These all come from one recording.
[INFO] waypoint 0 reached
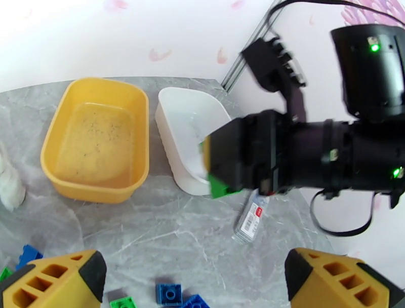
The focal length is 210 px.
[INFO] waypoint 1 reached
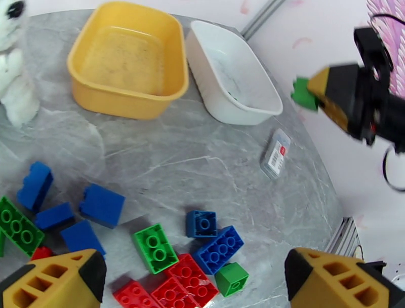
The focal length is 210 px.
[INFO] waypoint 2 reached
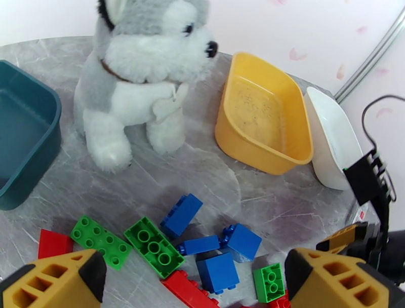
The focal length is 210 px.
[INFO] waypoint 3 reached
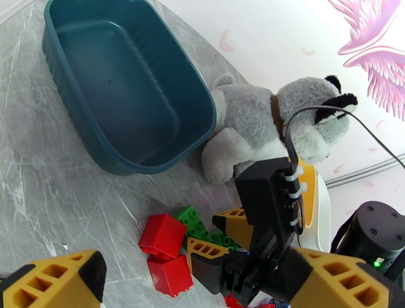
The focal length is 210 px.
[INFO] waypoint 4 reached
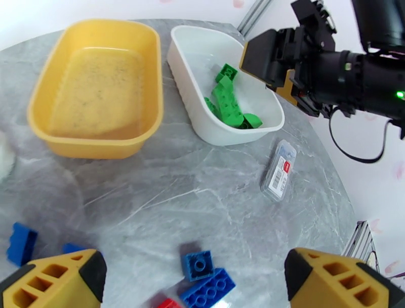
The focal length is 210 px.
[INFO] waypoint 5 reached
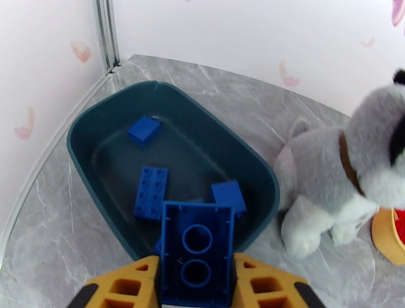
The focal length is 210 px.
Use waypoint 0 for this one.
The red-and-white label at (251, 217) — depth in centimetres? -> 39.0
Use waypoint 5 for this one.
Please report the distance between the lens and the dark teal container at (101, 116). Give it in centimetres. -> 26.6
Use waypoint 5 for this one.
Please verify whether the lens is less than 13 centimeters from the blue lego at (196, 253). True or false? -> True.
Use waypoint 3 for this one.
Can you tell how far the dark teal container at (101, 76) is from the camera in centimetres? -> 23.0
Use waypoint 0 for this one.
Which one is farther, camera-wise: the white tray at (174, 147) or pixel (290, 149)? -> white tray at (174, 147)
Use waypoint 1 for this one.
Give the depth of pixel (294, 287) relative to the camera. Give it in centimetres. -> 7.8
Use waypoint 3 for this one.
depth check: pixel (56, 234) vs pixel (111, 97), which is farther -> pixel (111, 97)
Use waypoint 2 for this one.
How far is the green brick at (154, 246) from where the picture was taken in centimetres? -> 20.8
